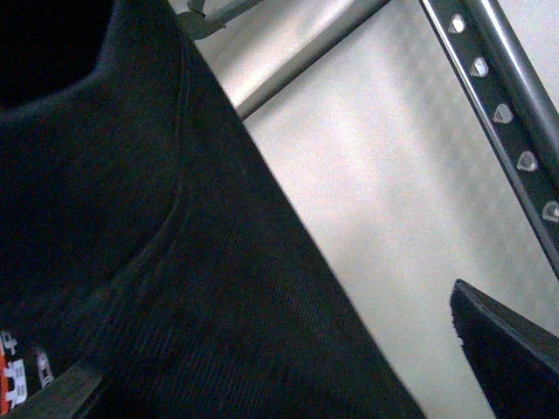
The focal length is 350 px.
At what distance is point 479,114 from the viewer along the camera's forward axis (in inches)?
13.59

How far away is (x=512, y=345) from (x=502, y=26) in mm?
357

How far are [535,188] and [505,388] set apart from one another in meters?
0.316

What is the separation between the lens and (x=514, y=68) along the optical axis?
319 millimetres

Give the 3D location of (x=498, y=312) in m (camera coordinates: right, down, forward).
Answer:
(0.052, 0.024, 0.082)

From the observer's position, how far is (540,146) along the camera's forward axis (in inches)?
12.40

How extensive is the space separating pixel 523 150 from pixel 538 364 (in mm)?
328

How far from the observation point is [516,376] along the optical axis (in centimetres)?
7.5

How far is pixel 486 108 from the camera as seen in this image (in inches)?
13.37

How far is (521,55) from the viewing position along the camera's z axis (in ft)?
1.038

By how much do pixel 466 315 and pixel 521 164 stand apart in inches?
12.10

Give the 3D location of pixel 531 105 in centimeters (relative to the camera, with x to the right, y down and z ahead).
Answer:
(22.9, -9.9, 31.3)

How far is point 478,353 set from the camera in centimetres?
8.7

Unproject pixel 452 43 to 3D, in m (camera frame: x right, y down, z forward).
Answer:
(0.176, -0.175, 0.352)

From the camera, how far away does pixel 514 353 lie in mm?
75

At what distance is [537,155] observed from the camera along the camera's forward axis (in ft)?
1.059

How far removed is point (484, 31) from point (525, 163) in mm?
134
